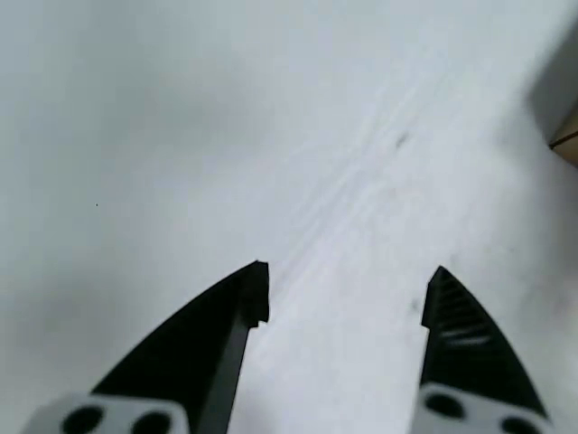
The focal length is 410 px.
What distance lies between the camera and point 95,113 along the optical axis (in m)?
0.270

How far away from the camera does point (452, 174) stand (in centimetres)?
27.1

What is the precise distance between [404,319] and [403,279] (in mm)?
24

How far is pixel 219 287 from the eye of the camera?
119 millimetres

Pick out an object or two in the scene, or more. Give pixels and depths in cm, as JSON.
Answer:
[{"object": "bare white table", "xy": [226, 136], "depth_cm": 27.0}]

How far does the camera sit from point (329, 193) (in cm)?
26.6

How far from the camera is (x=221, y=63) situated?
0.278 meters

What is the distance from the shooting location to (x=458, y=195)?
0.268m

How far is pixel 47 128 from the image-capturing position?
0.268m

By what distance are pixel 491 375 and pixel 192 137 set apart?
0.752 feet

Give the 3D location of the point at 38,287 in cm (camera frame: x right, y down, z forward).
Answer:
(-15.5, 4.5, 25.2)

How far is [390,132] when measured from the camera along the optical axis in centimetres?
27.3

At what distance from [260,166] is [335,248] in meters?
0.072

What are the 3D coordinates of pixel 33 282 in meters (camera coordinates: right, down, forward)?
(-0.158, 0.041, 0.252)

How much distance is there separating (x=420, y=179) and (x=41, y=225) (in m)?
0.245
